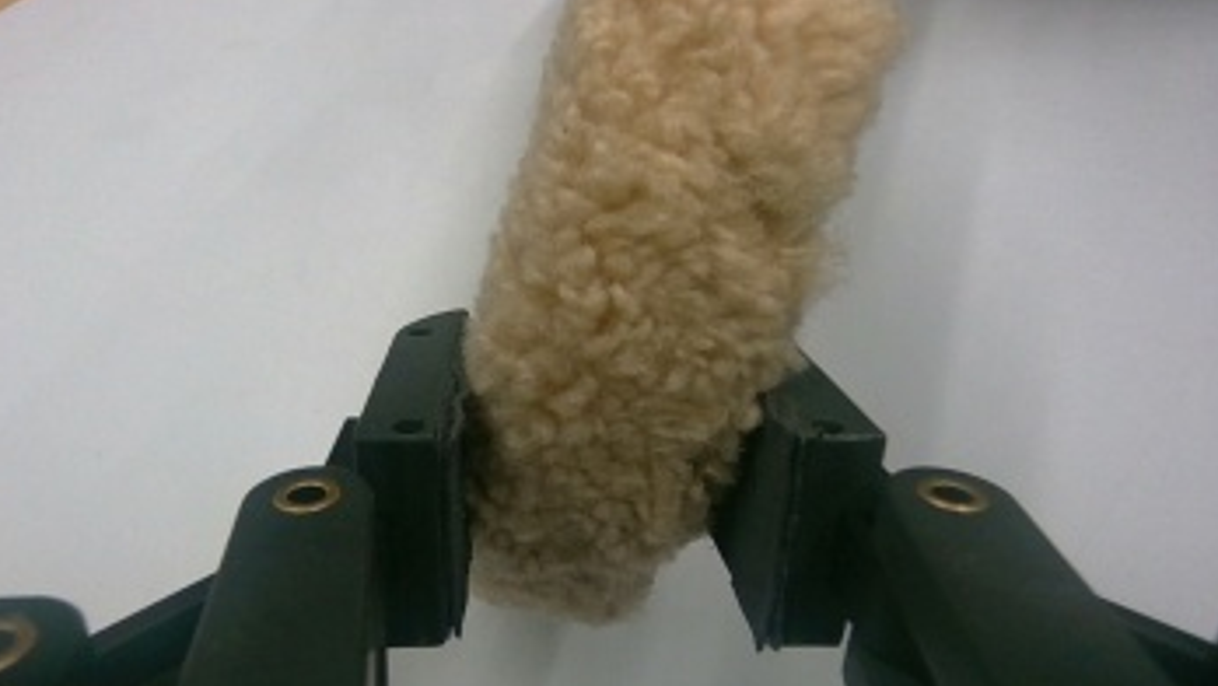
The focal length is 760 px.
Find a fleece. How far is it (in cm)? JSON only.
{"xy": [663, 250], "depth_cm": 8.5}
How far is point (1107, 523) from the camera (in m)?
0.156
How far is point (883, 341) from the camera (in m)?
0.192
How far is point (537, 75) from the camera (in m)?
0.292
